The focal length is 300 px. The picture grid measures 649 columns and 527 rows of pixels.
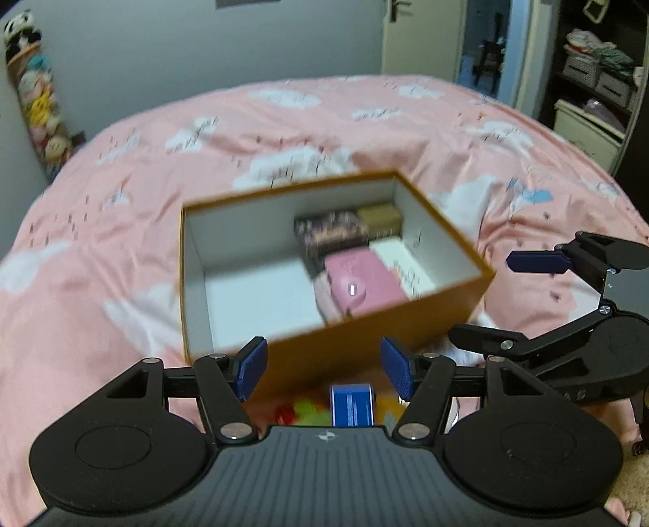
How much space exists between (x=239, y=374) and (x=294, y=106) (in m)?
0.91

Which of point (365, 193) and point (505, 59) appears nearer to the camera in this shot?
point (365, 193)

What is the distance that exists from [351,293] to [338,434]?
0.27 m

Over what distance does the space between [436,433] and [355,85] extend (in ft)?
4.44

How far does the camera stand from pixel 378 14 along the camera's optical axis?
160.5 cm

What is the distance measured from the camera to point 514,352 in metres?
0.13

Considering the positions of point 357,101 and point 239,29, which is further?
point 239,29

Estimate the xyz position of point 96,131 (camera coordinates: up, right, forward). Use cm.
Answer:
(97.3, -160.0, 148.9)

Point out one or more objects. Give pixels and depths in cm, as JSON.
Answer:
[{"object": "open rectangular cardboard box", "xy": [324, 345], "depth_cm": 24.1}]

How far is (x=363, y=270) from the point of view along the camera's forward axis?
35.4cm

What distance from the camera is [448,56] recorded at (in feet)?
6.43

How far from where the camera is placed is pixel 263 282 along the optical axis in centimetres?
40.6

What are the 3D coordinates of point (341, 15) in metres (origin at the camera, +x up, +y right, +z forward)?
(1.801, 0.115, 1.565)

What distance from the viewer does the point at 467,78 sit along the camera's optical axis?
3.58 m

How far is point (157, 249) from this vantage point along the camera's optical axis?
0.41 meters

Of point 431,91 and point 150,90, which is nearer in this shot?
point 431,91

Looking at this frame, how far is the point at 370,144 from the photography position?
52.1cm

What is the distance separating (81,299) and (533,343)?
0.44 meters
